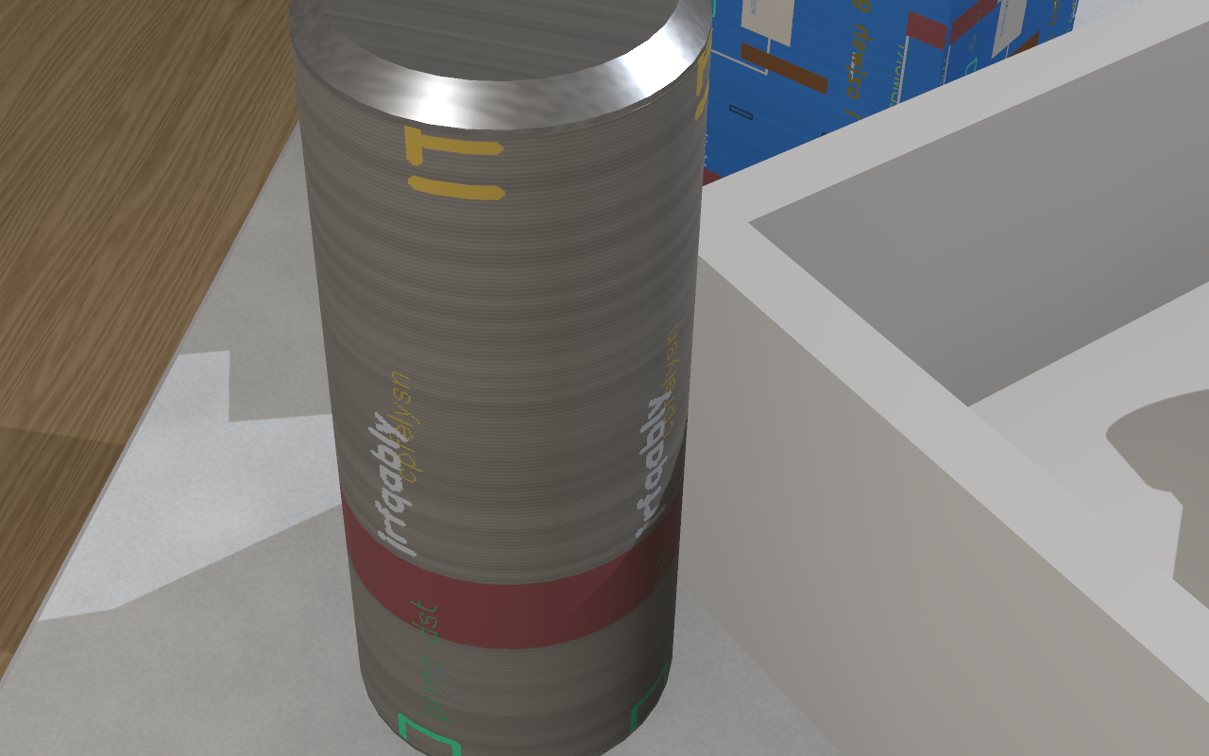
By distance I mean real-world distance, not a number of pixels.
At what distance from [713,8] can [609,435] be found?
16.0cm

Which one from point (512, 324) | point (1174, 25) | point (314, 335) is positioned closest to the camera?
point (512, 324)

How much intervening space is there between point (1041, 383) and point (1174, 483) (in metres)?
0.034

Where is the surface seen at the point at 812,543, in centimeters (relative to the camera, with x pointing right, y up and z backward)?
(3.2, -2.6, -29.8)

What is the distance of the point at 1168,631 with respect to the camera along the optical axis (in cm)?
24.0

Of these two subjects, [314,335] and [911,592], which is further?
[314,335]

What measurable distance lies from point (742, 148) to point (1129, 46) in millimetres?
99

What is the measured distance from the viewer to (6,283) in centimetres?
152.2

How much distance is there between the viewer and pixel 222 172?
5.361 ft

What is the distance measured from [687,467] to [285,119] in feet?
4.661

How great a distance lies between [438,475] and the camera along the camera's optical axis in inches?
10.35

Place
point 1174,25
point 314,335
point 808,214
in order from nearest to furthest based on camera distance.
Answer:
point 808,214 → point 1174,25 → point 314,335

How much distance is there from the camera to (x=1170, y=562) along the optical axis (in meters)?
0.345

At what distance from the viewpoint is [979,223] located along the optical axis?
13.31 inches

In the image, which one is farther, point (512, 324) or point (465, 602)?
point (465, 602)

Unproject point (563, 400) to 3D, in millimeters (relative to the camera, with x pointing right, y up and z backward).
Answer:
(-5, -3, -253)

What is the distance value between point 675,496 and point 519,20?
8.6cm

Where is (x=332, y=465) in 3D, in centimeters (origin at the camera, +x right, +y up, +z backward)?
(-5.1, -1.7, -36.4)

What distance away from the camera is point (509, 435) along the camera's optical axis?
0.255 m

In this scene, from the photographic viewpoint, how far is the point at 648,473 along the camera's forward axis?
0.899 ft

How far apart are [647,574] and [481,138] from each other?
0.090m

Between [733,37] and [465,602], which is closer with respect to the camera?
[465,602]

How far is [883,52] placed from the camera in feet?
1.228
